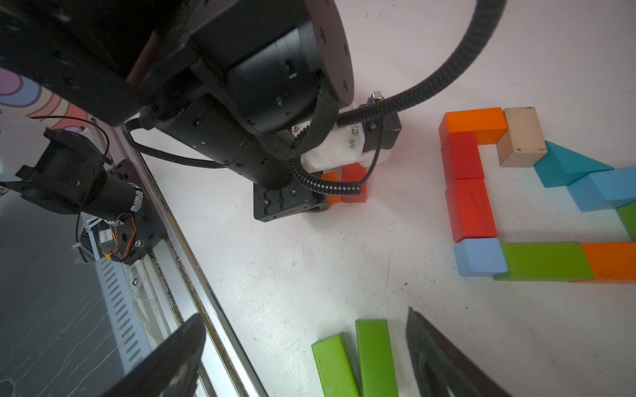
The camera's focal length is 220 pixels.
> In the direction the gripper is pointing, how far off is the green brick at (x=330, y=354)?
6.6 centimeters along the approach axis.
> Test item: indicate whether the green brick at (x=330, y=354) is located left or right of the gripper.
For the green brick at (x=330, y=354), it's right.
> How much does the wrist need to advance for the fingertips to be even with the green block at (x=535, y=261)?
Roughly 9.9 centimeters.
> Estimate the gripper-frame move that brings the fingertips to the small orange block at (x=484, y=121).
Go 21.0 centimeters to the right, 4.5 centimeters up and 21.8 centimeters forward.
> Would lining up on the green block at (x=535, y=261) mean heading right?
yes
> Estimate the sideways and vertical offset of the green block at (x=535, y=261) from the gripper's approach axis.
The sideways and vertical offset from the gripper's axis to the green block at (x=535, y=261) is 20.9 centimeters to the right and 5.3 centimeters down.
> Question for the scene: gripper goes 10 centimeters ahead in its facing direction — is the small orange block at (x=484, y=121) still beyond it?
yes
